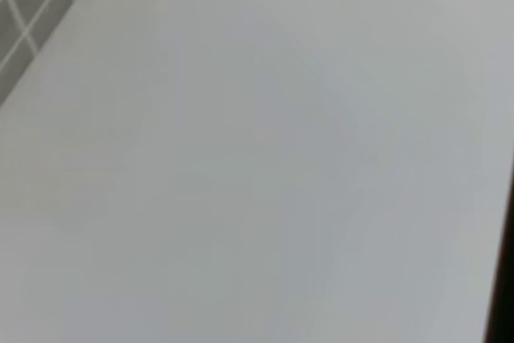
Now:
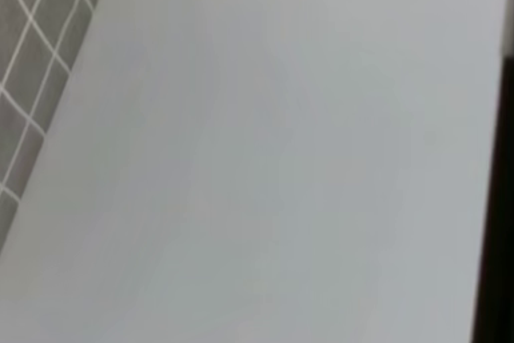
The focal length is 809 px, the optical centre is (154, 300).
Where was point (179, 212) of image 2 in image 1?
[157, 163]
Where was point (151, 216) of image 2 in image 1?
[128, 160]
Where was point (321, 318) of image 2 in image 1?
[271, 297]
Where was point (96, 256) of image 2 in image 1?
[63, 185]
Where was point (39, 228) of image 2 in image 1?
[11, 143]
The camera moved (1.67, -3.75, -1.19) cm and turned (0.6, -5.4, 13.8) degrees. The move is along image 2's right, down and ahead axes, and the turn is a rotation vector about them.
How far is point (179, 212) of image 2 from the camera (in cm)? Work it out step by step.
Same point in image 1: (157, 163)
Lens distortion: small
With the camera's turn undone = (157, 163) rotated by (-0.6, 5.4, -13.8) degrees = (201, 165)
Disparity in y = 165 - 212 = -47 px
Pixels from centre = 165 - 300 = -135 px
Depth = (focal length * move down - pixels from centre * move ahead) / disparity = (809 * (-3.75) - (-135) * (-1.19)) / (-47) = (-3033.75 - 160.65) / (-47) = -3194.4 / (-47) = 68.0 cm
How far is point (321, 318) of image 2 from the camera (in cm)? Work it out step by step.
Same point in image 1: (271, 297)
Lens distortion: small
With the camera's turn undone = (271, 297) rotated by (-0.6, 5.4, -13.8) degrees = (346, 268)
Disparity in y = 268 - 318 = -50 px
Pixels from centre = 268 - 300 = -32 px
Depth = (focal length * move down - pixels from centre * move ahead) / disparity = (809 * (-3.75) - (-32) * (-1.19)) / (-50) = (-3033.75 - 38.08) / (-50) = -3071.83 / (-50) = 61.4 cm
